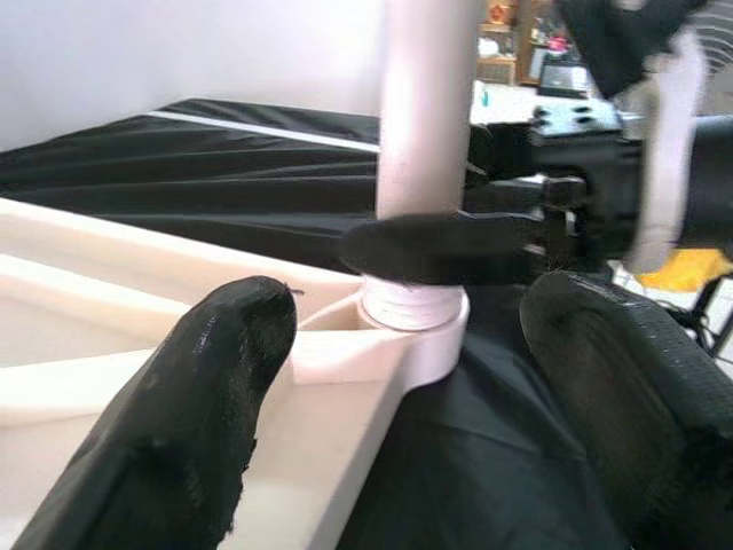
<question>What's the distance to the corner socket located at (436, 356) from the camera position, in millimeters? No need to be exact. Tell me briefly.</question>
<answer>It's about 259 millimetres away.</answer>
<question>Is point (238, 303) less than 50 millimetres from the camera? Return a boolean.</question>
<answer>False</answer>
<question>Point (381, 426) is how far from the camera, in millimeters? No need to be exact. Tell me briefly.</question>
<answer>Looks like 232 millimetres.</answer>
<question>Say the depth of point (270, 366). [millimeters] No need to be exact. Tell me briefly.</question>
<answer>Point (270, 366) sits about 89 millimetres away.</answer>
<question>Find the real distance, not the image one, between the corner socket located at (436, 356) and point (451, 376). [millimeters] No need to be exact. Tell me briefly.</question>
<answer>That's roughly 28 millimetres.</answer>
